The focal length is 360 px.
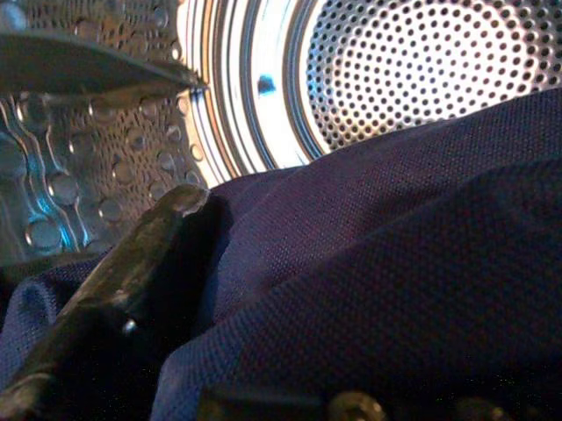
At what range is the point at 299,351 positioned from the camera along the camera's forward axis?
0.058 metres

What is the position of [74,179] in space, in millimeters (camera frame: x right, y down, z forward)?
(-201, -26, 342)

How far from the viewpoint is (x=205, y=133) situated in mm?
480

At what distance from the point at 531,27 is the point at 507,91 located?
0.068 metres

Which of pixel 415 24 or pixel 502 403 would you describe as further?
pixel 415 24

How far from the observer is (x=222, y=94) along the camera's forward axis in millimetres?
477

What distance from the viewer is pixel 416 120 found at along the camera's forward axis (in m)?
0.463

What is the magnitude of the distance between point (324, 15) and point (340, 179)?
46.5 cm

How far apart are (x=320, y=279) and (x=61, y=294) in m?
0.054

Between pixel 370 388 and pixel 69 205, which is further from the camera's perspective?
pixel 69 205

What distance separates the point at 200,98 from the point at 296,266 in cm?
44.7

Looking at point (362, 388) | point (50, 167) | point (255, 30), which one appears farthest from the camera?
point (255, 30)

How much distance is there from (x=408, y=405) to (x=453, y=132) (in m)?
0.051

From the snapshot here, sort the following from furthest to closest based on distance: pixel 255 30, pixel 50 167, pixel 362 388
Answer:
pixel 255 30
pixel 50 167
pixel 362 388

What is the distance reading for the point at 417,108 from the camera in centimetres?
46.0

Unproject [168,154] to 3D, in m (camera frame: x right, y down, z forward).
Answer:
(-0.141, -0.064, 0.440)

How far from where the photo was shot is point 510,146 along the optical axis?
2.49 inches

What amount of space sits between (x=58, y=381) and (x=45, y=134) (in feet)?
1.085

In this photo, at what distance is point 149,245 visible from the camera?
0.065 meters

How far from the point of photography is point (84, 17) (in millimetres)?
355

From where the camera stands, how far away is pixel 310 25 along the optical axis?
0.474 meters

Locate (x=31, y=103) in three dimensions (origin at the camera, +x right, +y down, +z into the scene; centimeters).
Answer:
(-22.0, -9.0, 31.0)

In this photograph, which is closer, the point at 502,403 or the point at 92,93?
the point at 502,403
